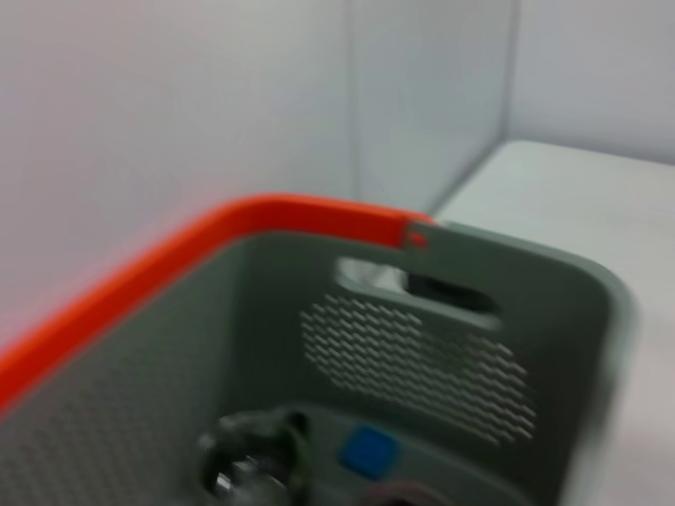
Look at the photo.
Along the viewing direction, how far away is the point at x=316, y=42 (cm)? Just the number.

48.2

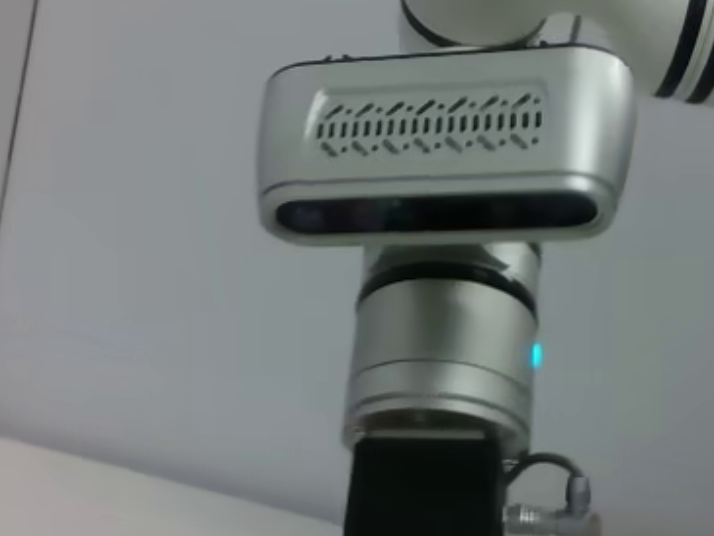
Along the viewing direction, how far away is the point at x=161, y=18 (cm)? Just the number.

87.7

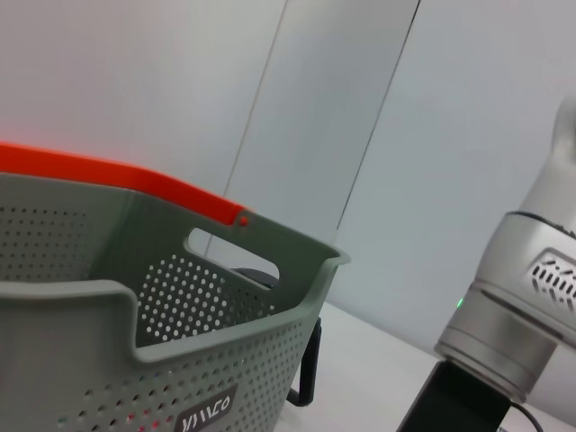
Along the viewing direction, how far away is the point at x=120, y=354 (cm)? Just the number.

23.4

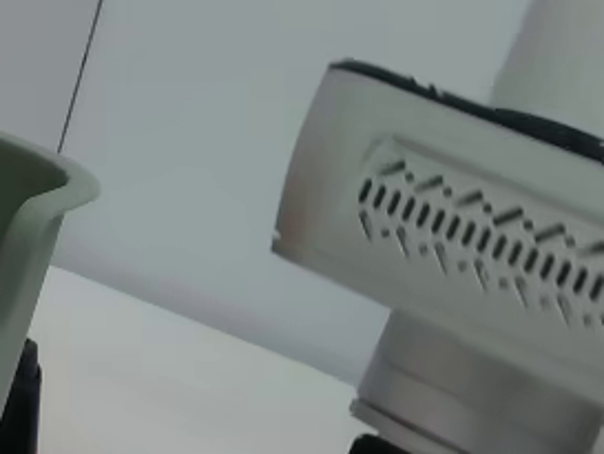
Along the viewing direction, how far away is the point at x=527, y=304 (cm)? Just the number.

33.9

